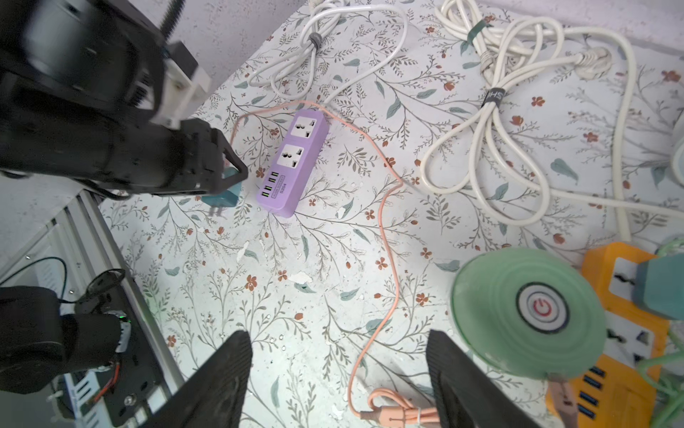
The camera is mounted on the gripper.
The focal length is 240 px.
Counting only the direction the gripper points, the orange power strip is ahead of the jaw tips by 4.8 centimeters.
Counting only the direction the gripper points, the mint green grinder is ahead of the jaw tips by 5.3 centimeters.
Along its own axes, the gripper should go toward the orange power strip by 22.1 centimeters right and 12.3 centimeters down.
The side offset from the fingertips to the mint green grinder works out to 12.2 centimeters right.
